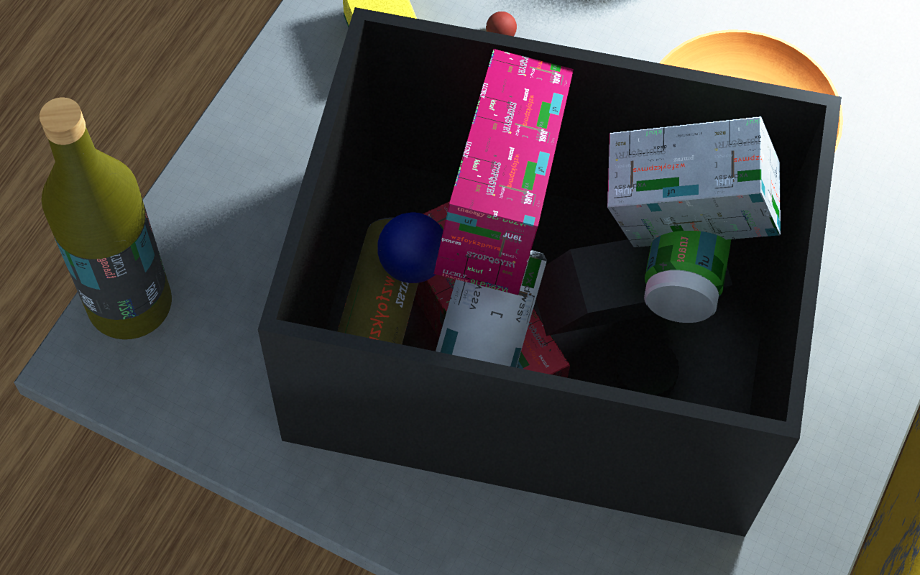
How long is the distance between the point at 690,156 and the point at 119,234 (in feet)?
1.474

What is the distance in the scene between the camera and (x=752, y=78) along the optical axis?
153.8 centimetres

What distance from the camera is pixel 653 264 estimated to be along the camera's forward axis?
1257 millimetres

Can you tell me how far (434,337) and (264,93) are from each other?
307 mm

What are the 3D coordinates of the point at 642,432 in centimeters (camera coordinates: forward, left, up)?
(118.8, -13.6, -10.8)

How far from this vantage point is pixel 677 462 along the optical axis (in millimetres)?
1225

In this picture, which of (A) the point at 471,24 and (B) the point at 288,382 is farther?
(A) the point at 471,24

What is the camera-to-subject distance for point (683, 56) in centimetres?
152.3

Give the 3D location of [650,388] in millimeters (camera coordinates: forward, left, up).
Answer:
(1371, -163, -87)

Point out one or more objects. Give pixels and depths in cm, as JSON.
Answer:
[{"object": "ball", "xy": [502, 24], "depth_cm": 153.7}, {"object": "box", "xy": [695, 180], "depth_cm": 120.7}]

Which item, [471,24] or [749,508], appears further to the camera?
[471,24]

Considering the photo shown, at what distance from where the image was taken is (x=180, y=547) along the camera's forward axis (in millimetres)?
2018

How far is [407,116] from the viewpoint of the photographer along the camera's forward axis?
4.638 feet

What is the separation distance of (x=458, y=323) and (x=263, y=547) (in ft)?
2.807

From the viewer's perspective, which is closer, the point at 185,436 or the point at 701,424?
the point at 701,424

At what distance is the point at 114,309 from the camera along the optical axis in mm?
1355

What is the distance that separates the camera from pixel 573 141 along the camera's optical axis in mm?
1393

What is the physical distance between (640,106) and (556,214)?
0.584 feet
